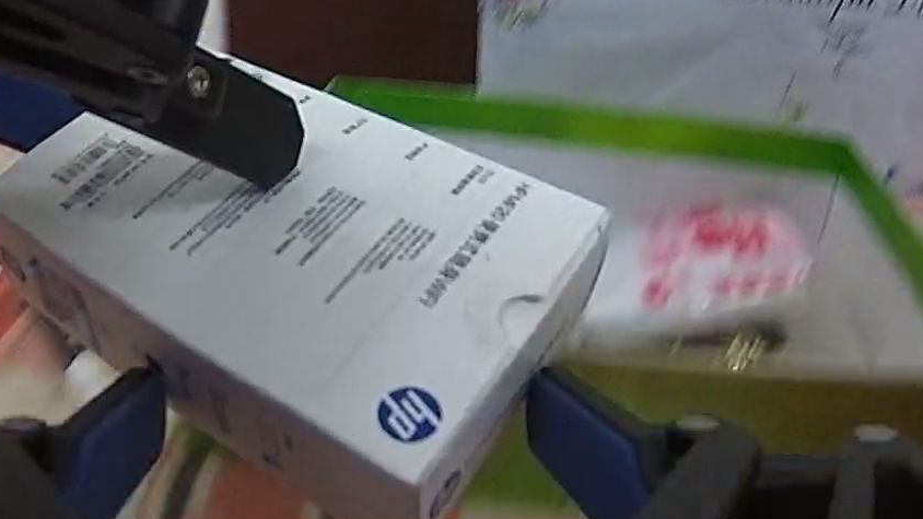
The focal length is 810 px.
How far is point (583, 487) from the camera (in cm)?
11.1
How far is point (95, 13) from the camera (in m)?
0.09
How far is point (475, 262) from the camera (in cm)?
13.2
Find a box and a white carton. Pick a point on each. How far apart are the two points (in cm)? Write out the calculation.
Box: pixel (890, 344), depth ≈ 27.5 cm
White carton: pixel (349, 325), depth ≈ 12.4 cm
Difference in the image plane ≈ 22.3 cm
Depth difference = 27.5 − 12.4 = 15.1 cm
Total distance = √(difference in the image plane² + depth difference²) = √(22.3² + 15.1²) = 26.9 cm
